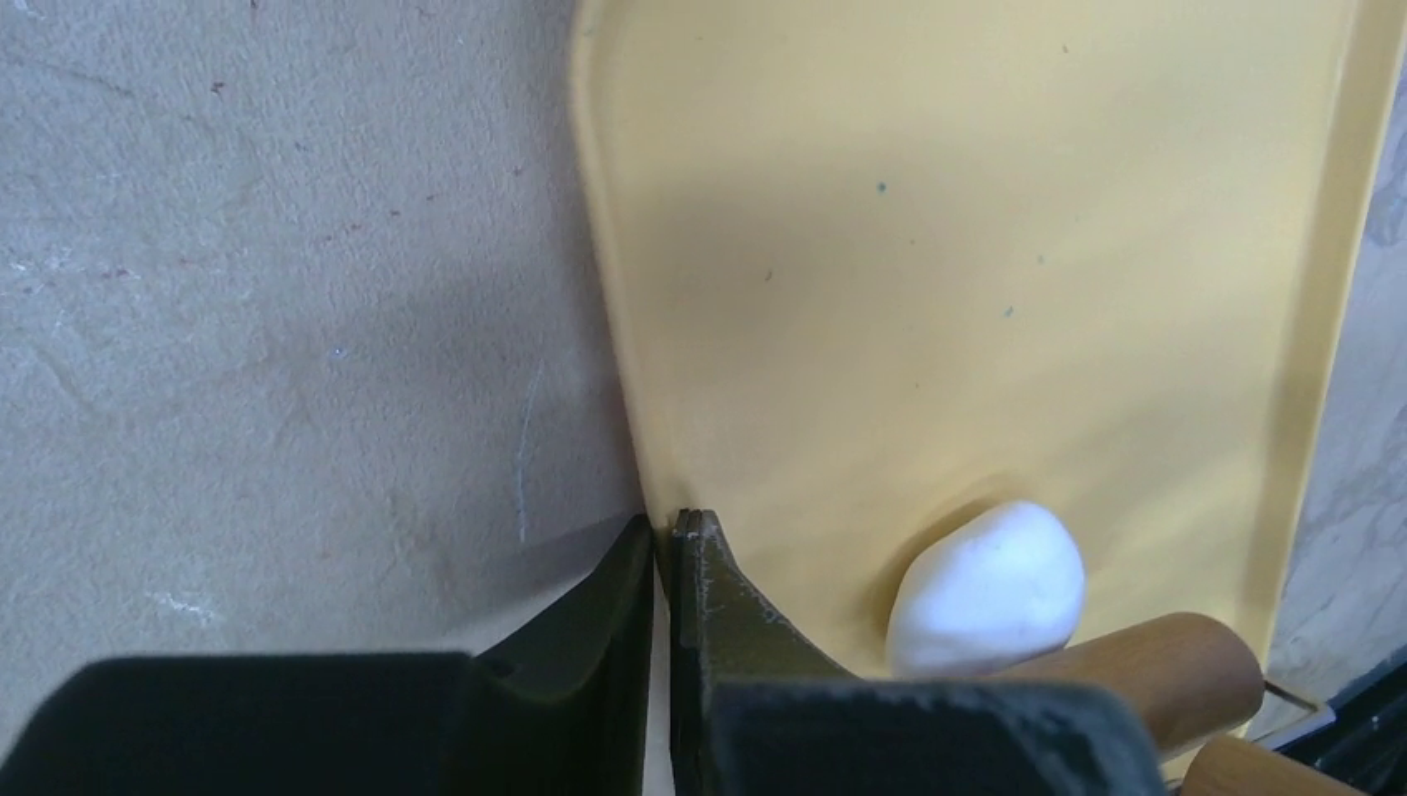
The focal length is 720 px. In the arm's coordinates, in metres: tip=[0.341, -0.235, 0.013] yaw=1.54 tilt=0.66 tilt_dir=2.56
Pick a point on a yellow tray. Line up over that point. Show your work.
Yellow tray: pixel (979, 219)
Spot straight below the gripper: (670, 513)
Error right in the picture ≈ 0.074 m
Error up in the picture ≈ 0.061 m
Picture right, in the arm's axes = (cos(yaw), sin(yaw)) = (cos(1.54), sin(1.54)) = (0.031, 1.000)
Picture up, in the arm's axes = (-sin(yaw), cos(yaw)) = (-1.000, 0.031)
Move = error right × picture right + error up × picture up = 0.074 × (0.031, 1.000) + 0.061 × (-1.000, 0.031) = (-0.059, 0.076) m
New position = tip + move = (0.341, -0.235) + (-0.059, 0.076) = (0.282, -0.159) m
Length of the move = √((-0.059)² + 0.076²) = 0.096 m
Already lined up (within 0.02 m)? 0.096 ≥ 0.02, so no
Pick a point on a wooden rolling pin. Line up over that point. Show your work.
Wooden rolling pin: pixel (1175, 662)
Spot straight below the gripper: (670, 513)
Error right in the picture ≈ 0.101 m
Error up in the picture ≈ -0.033 m
Picture right, in the arm's axes = (cos(yaw), sin(yaw)) = (cos(1.54), sin(1.54)) = (0.031, 1.000)
Picture up, in the arm's axes = (-sin(yaw), cos(yaw)) = (-1.000, 0.031)
Move = error right × picture right + error up × picture up = 0.101 × (0.031, 1.000) + (-0.033) × (-1.000, 0.031) = (0.036, 0.100) m
New position = tip + move = (0.341, -0.235) + (0.036, 0.100) = (0.377, -0.135) m
Length of the move = √(0.036² + 0.100²) = 0.106 m
Already lined up (within 0.02 m)? 0.106 ≥ 0.02, so no
